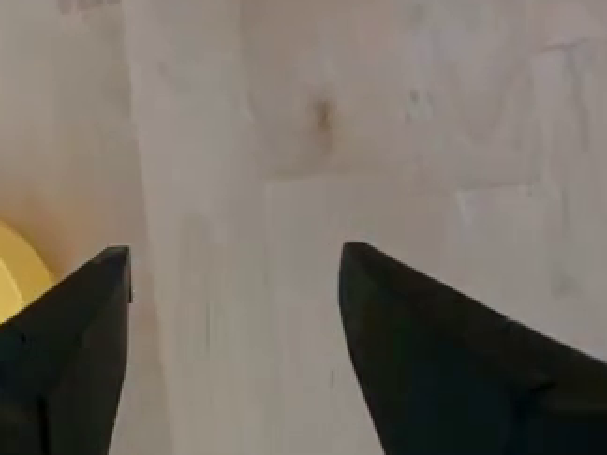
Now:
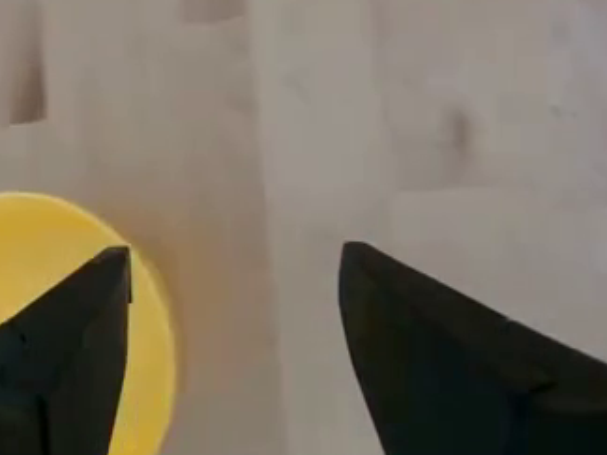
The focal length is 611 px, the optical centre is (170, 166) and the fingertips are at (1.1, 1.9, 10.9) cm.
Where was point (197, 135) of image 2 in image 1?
[74, 126]
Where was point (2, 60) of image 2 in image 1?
out of view
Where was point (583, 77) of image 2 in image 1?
[437, 63]
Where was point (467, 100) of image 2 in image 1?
[330, 86]
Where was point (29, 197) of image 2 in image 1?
out of view
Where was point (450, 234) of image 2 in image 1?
[315, 220]
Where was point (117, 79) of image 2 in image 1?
out of view
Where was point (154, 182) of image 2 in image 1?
[35, 173]
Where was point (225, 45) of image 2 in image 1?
[97, 36]
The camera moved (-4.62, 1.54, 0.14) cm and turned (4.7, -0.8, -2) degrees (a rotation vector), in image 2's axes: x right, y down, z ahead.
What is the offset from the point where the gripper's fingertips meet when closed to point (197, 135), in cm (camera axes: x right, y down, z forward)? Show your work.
Match in image 1: (74, 126)
Lens distortion: small
With the camera's turn undone = (74, 126) rotated by (-4.7, 0.8, 2) degrees = (84, 173)
Disparity in x = 84 - 197 = -113 px
Pixels from centre = 84 - 170 = -86 px
Depth = (focal length · move right - pixels from centre · move ahead) / disparity = (611 · (-4.62) - (-86) · 0.14) / (-113) = (-2822.82 - (-12.04)) / (-113) = -2810.78 / (-113) = 24.9 cm
Right of the camera = (x - centre x) · depth / focal length = (197 - 170) · 24.9 / 611 = 1.1 cm
Down from the camera = (y - centre y) · depth / focal length = (135 - 166) · 24.9 / 611 = -1.3 cm
Offset = (right, down, depth) - fingertips = (1.1, -1.3, 24.9) - (1.1, 1.9, 10.9) = (0.0, -3.2, 14.0) cm
Is that point where the fingertips would close? no
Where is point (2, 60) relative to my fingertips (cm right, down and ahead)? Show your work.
Match in image 1: out of view, so can't triangulate
Depth ≈ 28.1 cm
Right of the camera = (x - centre x) · depth / focal length = (2 - 170) · 28.1 / 611 = -7.7 cm
Down from the camera = (y - centre y) · depth / focal length = (60 - 166) · 28.1 / 611 = -4.9 cm
Offset = (right, down, depth) - fingertips = (-7.7, -4.9, 28.1) - (1.1, 1.9, 10.9) = (-8.8, -6.8, 17.2) cm
Is that point where the fingertips would close? no
